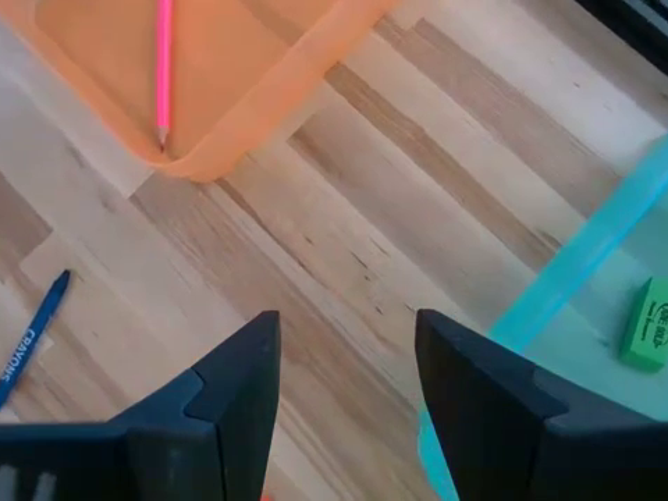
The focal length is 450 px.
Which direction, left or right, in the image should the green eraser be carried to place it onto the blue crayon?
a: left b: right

a

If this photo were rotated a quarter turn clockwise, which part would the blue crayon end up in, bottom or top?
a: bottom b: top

b

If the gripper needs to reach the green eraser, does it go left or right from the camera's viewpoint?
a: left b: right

b

